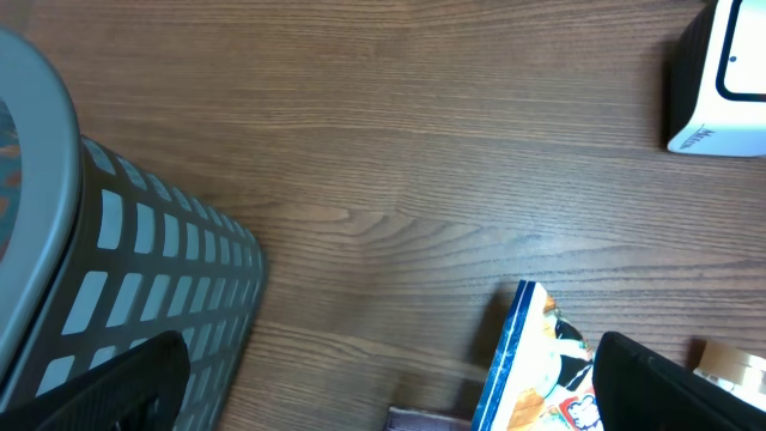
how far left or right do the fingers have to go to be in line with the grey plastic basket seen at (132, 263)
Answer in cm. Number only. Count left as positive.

+12.0

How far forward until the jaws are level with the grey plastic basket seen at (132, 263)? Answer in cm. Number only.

8.5

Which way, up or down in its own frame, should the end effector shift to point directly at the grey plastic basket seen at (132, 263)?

down

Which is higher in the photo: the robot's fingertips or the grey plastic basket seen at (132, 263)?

the grey plastic basket seen at (132, 263)

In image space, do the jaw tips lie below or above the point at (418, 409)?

above

